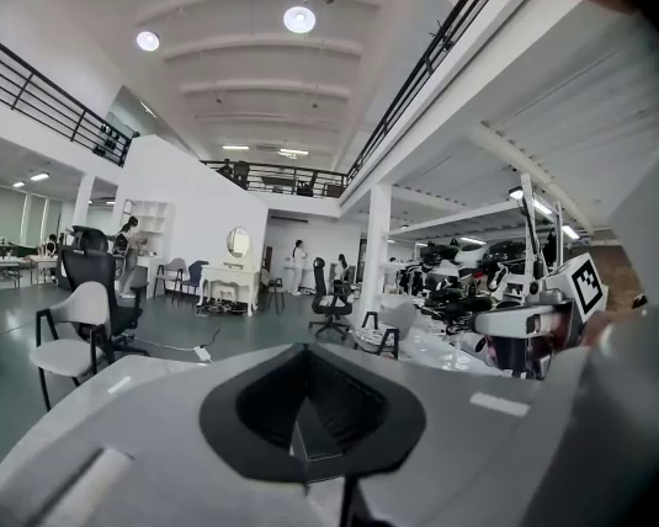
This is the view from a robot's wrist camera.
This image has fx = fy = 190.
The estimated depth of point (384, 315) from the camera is 1949 mm.
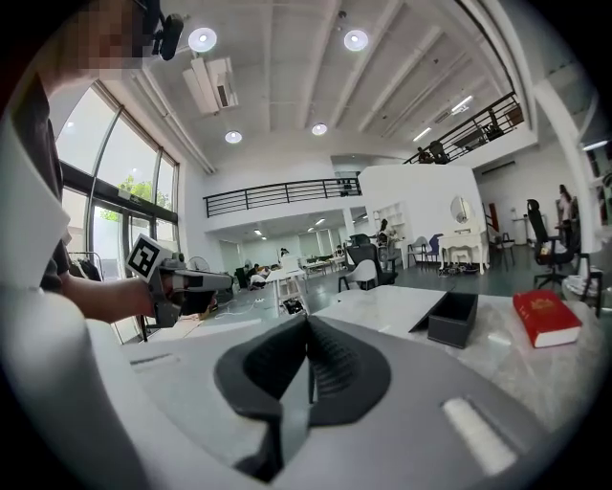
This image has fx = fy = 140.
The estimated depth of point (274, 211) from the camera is 4942 mm.
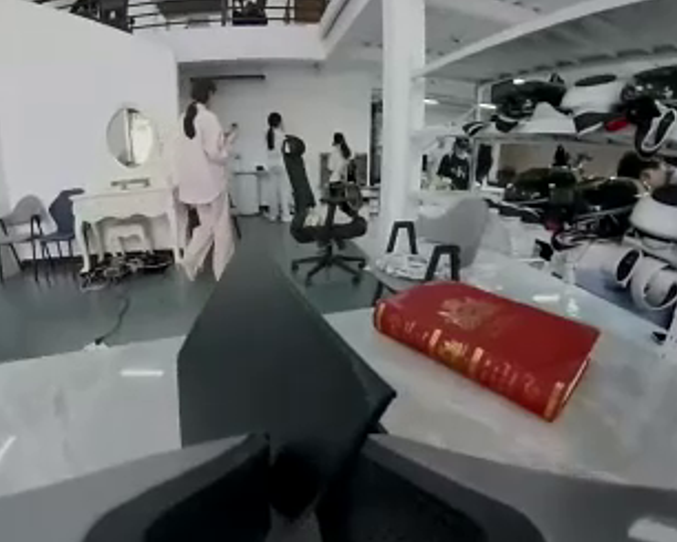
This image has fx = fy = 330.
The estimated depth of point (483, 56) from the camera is 1592 mm.
